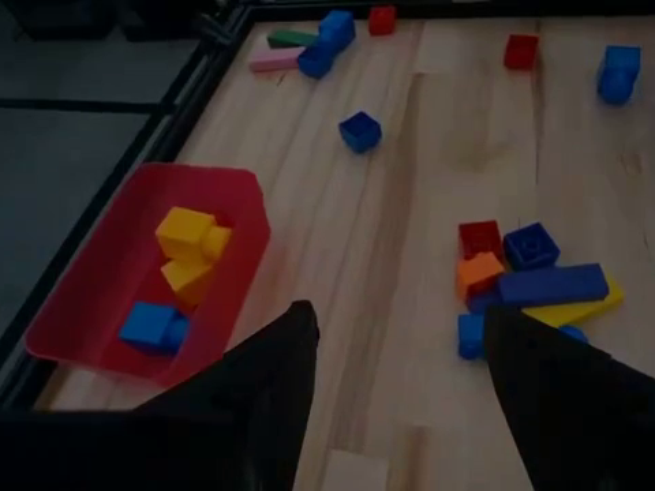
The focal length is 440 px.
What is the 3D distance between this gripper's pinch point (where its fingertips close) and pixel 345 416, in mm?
237

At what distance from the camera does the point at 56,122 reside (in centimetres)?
220.6

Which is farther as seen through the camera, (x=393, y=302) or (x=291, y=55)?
(x=291, y=55)

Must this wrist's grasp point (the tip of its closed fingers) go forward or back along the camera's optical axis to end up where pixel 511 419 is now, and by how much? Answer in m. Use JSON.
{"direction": "back", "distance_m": 0.019}

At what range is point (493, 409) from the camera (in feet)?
0.984

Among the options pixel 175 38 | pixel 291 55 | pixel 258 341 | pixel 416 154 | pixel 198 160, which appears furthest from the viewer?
pixel 175 38

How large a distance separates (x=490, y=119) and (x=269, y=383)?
0.455 meters

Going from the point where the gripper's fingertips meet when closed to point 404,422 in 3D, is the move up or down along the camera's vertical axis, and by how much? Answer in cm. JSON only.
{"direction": "down", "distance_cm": 10.6}

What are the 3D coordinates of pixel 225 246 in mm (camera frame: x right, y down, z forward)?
(-77, 1, 346)

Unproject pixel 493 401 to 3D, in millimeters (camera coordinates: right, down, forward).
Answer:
(118, 111, 303)

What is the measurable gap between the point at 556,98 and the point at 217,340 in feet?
1.362

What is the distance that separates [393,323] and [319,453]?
11.0cm

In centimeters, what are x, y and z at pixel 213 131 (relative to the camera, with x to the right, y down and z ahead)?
(-13.3, -13.4, 53.6)

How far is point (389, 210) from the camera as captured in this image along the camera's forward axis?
41.7 centimetres

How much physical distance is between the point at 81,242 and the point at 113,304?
4.900ft

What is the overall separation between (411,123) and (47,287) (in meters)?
1.600

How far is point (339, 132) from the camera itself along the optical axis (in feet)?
1.609

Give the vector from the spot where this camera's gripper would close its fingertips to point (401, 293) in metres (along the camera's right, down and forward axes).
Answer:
(0.042, 0.020, 0.258)

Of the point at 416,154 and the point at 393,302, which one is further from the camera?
the point at 416,154

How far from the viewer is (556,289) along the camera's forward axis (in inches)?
12.18

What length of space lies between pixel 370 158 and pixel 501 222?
0.152 meters

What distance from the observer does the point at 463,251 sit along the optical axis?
350 millimetres

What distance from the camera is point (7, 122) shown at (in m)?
2.286

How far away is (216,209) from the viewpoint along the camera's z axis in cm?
43.1

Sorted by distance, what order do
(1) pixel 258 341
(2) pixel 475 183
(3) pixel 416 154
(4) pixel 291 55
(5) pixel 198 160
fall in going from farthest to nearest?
1. (4) pixel 291 55
2. (5) pixel 198 160
3. (3) pixel 416 154
4. (2) pixel 475 183
5. (1) pixel 258 341

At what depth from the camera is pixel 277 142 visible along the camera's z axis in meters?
0.502

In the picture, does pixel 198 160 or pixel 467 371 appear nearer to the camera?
pixel 467 371
